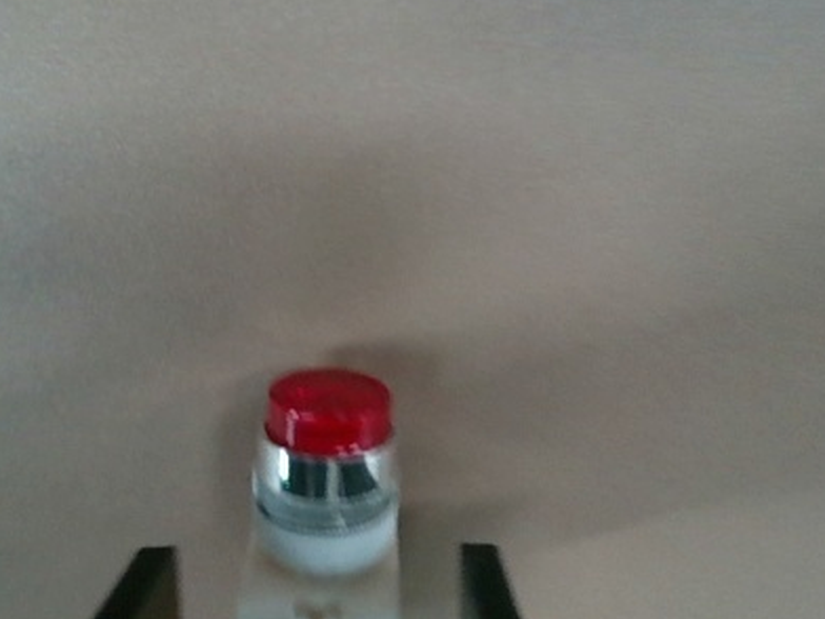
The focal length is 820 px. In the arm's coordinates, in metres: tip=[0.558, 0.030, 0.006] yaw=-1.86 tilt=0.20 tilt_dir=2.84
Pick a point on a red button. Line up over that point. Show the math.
Red button: at (320, 523)
Where the gripper would land: (319, 587)
Error right in the image ~ 0.001 m
Error up in the image ~ 0.023 m
Image right, in the arm's axes = (cos(yaw), sin(yaw)) = (cos(-1.86), sin(-1.86)) = (-0.285, -0.958)
Image up, in the arm's axes = (-sin(yaw), cos(yaw)) = (0.958, -0.285)
Move = error right * image right + error up * image up = 0.001 * (-0.285, -0.958) + 0.023 * (0.958, -0.285) = (0.022, -0.008) m
Target = tip + move = (0.558, 0.030) + (0.022, -0.008) = (0.580, 0.022) m
Distance to move = sqrt(0.022**2 + (-0.008)**2) = 0.023 m
Already lined up (within 0.02 m)? 0.023 >= 0.02, so no
